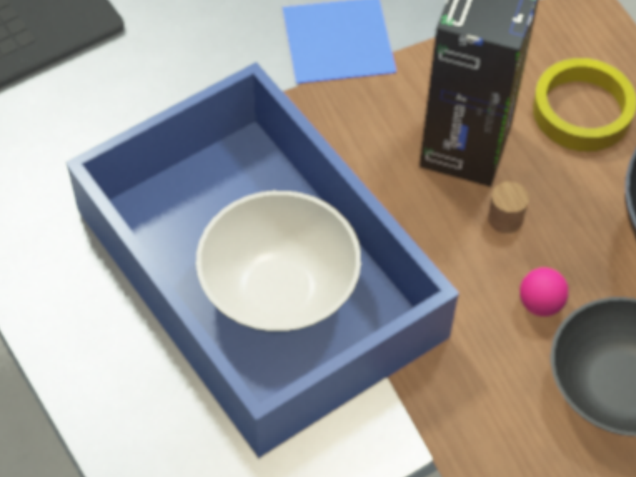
Taking depth into account, what's the distance between the bowl at (628, 366) and the ball at (543, 292)? I need it in feet.
Answer: 0.3 feet
Quick one: depth of the bowl at (628, 366)? I need it in feet.
Answer: 3.9 feet
Can you tell how far the cylinder at (508, 207) is from the camera? I need it in feet.
Answer: 4.0 feet
Find the real distance, not the image one, between the cylinder at (508, 207) and the spot at (173, 262). I need it in feet.
Answer: 1.0 feet
Say the depth of the spot at (243, 135). I need it in feet.
Answer: 4.3 feet
How far into the scene is the spot at (173, 262), counting from the camera? I need it in feet.
Answer: 4.0 feet
